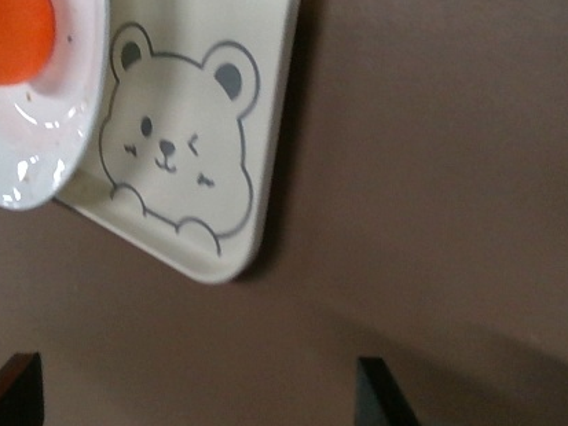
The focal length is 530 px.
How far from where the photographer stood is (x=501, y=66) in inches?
6.61

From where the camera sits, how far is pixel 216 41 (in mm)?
233

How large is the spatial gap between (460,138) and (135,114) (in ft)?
0.555

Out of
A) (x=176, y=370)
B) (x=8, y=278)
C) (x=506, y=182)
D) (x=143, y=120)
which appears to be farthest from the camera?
(x=8, y=278)

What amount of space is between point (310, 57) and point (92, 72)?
0.130 metres

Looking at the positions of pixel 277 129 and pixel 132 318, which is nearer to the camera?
pixel 277 129

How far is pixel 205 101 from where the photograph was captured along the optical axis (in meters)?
0.244

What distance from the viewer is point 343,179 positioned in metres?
0.210

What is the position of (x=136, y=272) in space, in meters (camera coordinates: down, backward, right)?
(0.034, -0.301, -0.084)

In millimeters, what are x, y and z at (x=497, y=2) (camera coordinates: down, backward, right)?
(-65, -164, 65)

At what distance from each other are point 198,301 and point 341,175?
11.0 cm

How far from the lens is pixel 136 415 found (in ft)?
1.081

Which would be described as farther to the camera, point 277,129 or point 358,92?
point 277,129

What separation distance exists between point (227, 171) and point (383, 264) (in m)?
0.083

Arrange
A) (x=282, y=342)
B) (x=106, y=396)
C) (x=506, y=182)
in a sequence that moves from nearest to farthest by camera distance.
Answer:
(x=506, y=182) < (x=282, y=342) < (x=106, y=396)

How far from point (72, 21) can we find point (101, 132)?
6.5 cm

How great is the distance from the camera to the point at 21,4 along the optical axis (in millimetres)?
273

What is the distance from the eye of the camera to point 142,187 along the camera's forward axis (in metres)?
0.283

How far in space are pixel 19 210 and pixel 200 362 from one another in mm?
189

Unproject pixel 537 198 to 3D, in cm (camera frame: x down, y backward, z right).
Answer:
(-0.5, -17.1, 7.8)

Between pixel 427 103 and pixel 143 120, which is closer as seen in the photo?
pixel 427 103

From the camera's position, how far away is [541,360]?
18.2 centimetres

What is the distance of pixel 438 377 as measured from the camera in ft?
0.672
